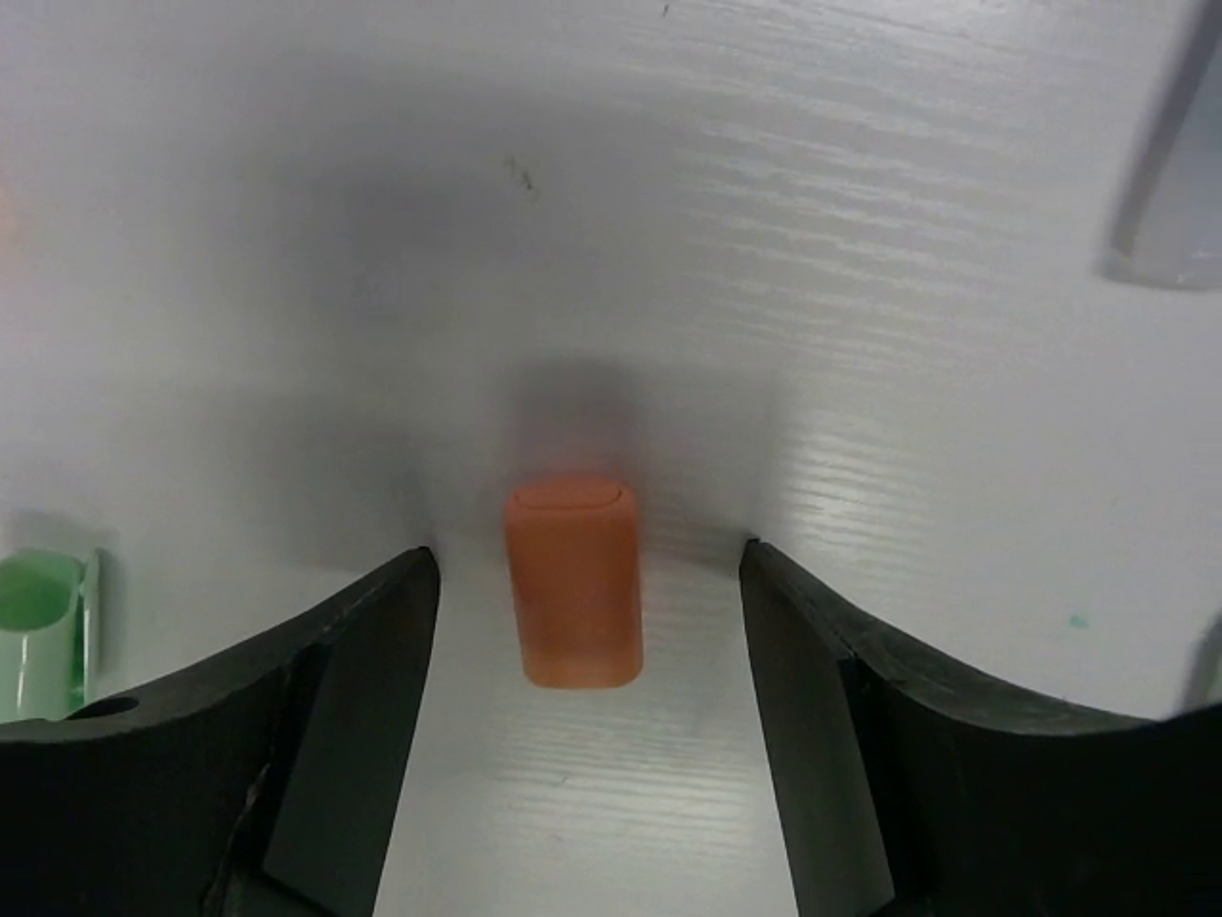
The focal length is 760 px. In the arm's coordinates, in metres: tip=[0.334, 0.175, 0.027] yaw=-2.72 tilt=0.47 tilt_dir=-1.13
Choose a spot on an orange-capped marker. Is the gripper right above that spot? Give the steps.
Orange-capped marker: pixel (569, 526)
Where the gripper would land: (588, 561)
Offset right in the picture ≈ -0.003 m
Offset up in the picture ≈ 0.011 m
Picture right, in the arm's axes = (cos(yaw), sin(yaw)) = (cos(-2.72), sin(-2.72)) = (-0.912, -0.409)
Picture up, in the arm's axes = (-sin(yaw), cos(yaw)) = (0.409, -0.912)
Move = offset right × picture right + offset up × picture up = -0.003 × (-0.912, -0.409) + 0.011 × (0.409, -0.912) = (0.007, -0.009) m
Goal = tip + move = (0.334, 0.175) + (0.007, -0.009) = (0.341, 0.166) m
Length of the move = √(0.007² + (-0.009)²) = 0.011 m
Lined up (within 0.02 m)? 0.011 < 0.02, so yes
